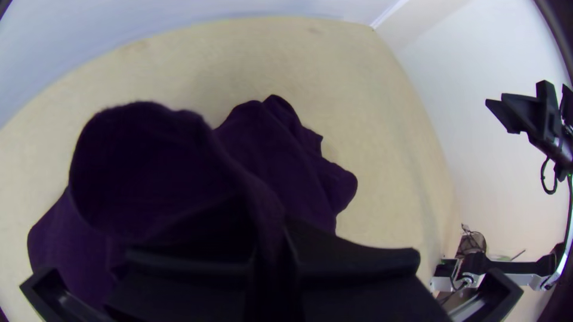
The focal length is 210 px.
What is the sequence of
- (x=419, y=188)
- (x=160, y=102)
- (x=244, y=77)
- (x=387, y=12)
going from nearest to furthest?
(x=160, y=102) < (x=244, y=77) < (x=419, y=188) < (x=387, y=12)

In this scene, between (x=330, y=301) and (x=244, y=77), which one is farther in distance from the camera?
(x=244, y=77)

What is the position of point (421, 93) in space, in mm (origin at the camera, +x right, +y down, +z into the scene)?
(607, -291, 637)

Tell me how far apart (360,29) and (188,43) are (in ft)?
1.428

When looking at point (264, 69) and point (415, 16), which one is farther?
point (415, 16)

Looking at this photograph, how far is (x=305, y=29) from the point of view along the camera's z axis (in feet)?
1.041

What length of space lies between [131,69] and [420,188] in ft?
1.757

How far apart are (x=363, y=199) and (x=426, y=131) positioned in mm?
343

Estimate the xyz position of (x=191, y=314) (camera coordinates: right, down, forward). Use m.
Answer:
(-0.016, 0.029, 0.030)

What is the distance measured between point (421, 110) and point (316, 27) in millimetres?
356

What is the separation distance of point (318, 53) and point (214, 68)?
18.6cm

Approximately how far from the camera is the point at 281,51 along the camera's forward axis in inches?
10.89

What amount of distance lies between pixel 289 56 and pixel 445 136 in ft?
2.271

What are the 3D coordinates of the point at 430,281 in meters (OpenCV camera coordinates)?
(0.382, 0.280, 0.324)

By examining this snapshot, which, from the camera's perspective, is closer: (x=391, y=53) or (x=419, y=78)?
(x=391, y=53)

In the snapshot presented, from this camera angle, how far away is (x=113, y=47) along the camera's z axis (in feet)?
0.744

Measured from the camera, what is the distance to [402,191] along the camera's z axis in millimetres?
318

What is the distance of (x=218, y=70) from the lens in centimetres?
22.9

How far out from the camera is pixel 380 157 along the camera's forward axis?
0.309 meters

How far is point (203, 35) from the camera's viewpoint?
0.232m

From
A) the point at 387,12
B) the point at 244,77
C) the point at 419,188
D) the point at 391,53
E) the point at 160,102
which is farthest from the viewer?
the point at 387,12

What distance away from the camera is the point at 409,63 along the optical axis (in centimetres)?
62.9

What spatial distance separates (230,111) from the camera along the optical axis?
223 millimetres
